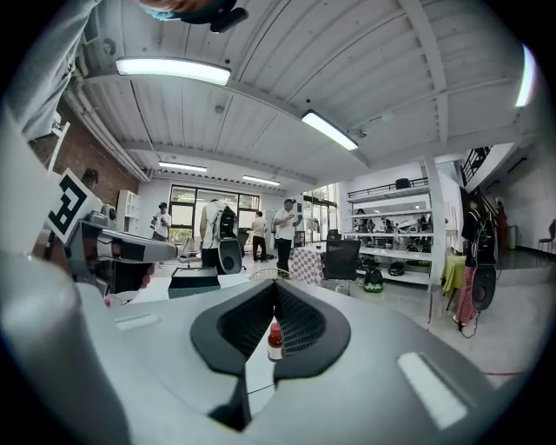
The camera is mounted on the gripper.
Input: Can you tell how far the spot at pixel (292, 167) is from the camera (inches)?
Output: 145 inches.
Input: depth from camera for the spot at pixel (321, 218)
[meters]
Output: 6.15 meters.
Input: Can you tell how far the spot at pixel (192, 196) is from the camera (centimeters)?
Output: 439 centimeters.
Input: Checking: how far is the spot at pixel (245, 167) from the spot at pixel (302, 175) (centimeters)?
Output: 191 centimeters.
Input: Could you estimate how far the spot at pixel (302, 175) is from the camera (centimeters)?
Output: 418 centimeters.
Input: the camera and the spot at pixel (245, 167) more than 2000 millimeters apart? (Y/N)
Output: Y.
